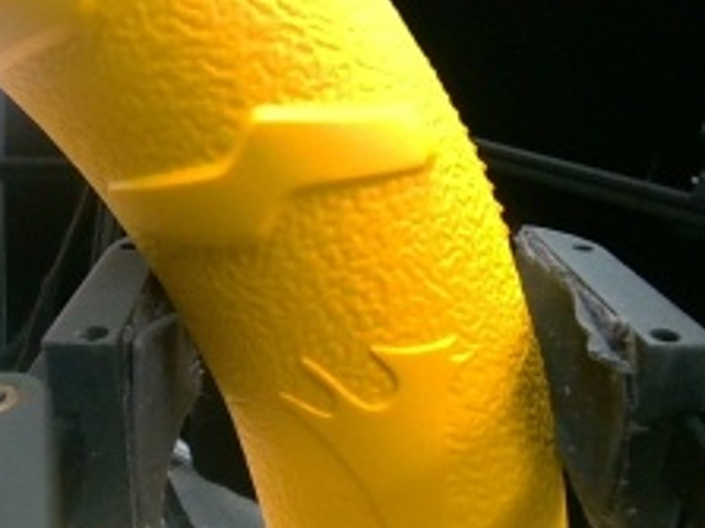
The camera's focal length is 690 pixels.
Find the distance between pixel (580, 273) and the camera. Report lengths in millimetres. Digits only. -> 95
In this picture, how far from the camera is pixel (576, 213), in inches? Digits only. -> 43.7
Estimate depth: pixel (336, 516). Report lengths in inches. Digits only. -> 3.3
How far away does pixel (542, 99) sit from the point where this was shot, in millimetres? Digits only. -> 1126
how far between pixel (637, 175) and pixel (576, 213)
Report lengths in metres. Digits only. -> 0.101
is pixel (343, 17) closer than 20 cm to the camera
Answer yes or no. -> Yes
